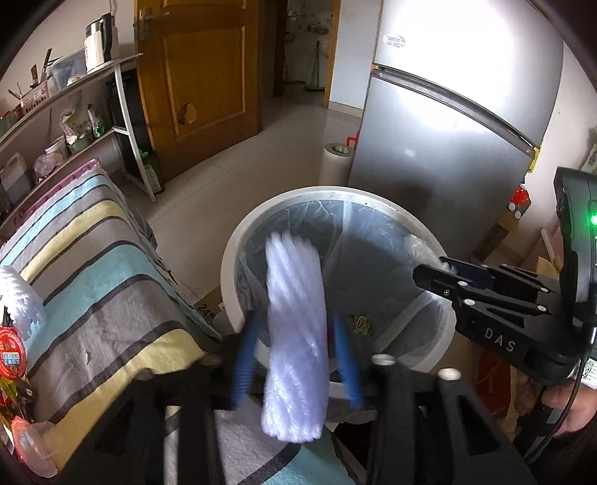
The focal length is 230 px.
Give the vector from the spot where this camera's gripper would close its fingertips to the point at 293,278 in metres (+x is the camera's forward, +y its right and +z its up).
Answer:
(0.010, -0.001, 0.021)

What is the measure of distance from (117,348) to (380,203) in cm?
30.7

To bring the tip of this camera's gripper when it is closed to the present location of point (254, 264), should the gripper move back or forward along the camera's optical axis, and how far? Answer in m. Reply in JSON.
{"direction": "forward", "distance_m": 0.134}

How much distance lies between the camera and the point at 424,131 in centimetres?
44.7

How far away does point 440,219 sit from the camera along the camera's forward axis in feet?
1.886

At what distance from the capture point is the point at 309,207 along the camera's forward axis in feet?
0.941

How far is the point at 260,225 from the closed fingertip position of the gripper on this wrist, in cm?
14.2

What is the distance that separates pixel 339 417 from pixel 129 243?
0.272 metres

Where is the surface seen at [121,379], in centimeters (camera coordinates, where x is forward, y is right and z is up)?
(9.5, -10.7, -7.6)

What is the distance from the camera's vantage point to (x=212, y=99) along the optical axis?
0.992 metres

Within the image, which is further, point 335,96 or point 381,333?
point 335,96

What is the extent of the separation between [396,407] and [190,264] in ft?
2.721

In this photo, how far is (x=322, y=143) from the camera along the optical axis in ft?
4.780

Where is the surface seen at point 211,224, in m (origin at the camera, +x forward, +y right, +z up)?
(0.899, -0.347, 0.133)

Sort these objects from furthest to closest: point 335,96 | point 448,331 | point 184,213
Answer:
point 335,96
point 184,213
point 448,331

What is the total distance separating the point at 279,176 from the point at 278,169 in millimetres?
71

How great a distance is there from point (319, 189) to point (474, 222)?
52.5 cm

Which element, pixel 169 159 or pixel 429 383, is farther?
pixel 169 159

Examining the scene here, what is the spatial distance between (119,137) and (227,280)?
1.234 metres

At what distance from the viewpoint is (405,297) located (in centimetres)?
27.6

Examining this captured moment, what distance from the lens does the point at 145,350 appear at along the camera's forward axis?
11.1 cm

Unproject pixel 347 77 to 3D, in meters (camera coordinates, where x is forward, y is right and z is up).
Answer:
(1.732, 0.519, 1.777)

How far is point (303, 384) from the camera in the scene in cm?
10.2

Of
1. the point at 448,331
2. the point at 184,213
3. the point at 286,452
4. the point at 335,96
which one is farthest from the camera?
the point at 335,96

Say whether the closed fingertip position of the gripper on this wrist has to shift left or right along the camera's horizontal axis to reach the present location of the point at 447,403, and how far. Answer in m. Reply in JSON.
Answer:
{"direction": "right", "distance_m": 0.048}

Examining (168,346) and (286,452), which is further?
(168,346)

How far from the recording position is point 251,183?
108.7 cm
